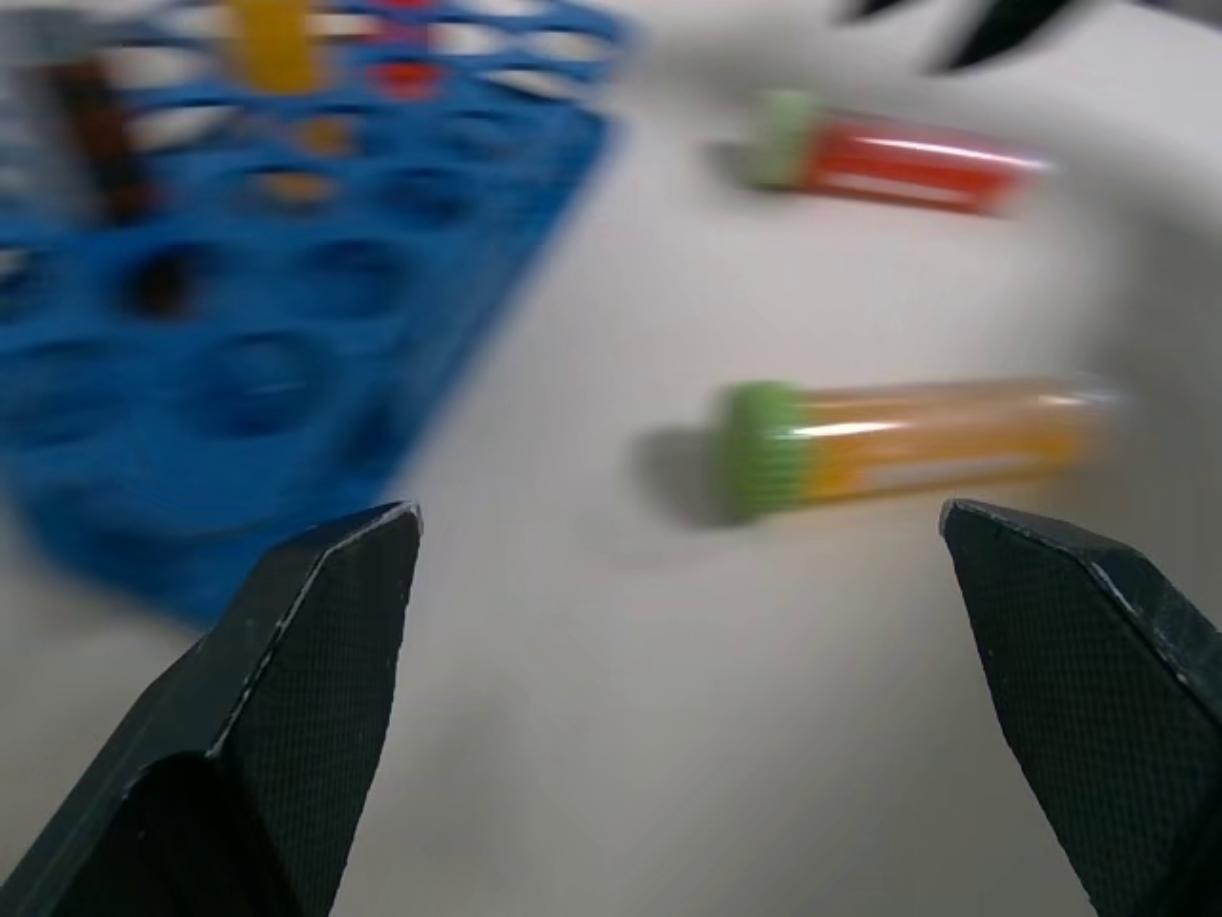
**Would the blue rack near (172, 447) be cut away before the middle if you cropped the photo bit by bit from its right side?**
No

**To centre the blue rack near (172, 447) by trimming the frame, which side should I trim, left or right?**
Right

